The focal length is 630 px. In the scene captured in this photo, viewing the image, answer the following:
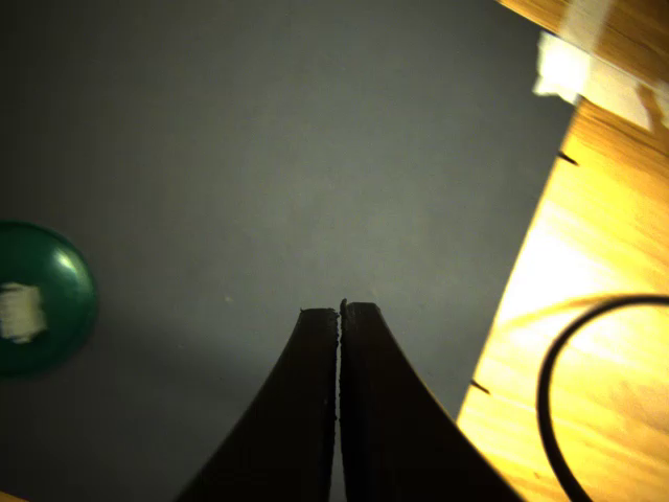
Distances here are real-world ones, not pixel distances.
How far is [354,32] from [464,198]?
0.346ft

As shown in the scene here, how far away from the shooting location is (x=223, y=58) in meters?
0.327

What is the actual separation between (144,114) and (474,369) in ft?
0.718

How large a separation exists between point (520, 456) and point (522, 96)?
0.196 m

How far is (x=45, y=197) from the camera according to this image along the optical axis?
1.019ft

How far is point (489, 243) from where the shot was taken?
35.0cm

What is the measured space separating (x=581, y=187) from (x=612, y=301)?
0.066 m

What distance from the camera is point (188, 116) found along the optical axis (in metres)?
0.325

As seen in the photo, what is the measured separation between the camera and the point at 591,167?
0.355 meters

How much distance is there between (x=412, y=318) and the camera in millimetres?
346

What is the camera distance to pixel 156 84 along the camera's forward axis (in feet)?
1.057

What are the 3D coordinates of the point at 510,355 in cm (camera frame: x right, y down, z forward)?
(9.6, 5.7, 34.9)

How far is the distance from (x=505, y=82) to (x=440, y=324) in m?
0.137

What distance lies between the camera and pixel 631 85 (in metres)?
0.357

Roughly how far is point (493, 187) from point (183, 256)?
0.171 m

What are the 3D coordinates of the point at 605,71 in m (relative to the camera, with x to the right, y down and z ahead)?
(0.150, -0.099, 0.355)

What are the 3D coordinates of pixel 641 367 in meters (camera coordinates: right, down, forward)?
(0.169, 0.064, 0.353)

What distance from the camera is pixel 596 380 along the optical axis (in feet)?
1.150
